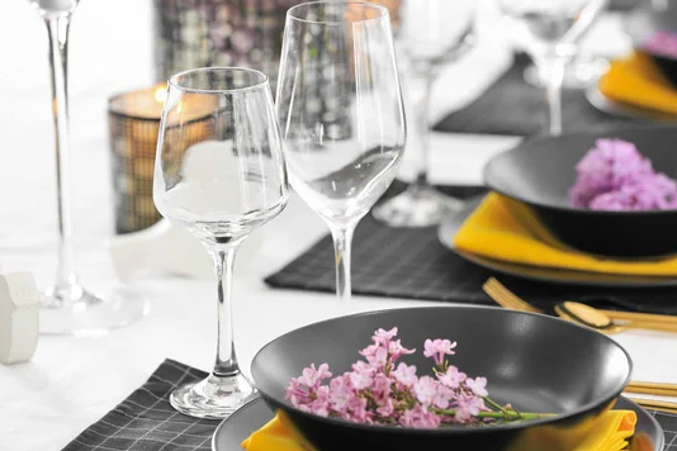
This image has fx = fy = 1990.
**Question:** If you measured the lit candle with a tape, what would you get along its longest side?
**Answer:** 10 centimetres

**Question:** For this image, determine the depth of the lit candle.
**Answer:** 136 centimetres

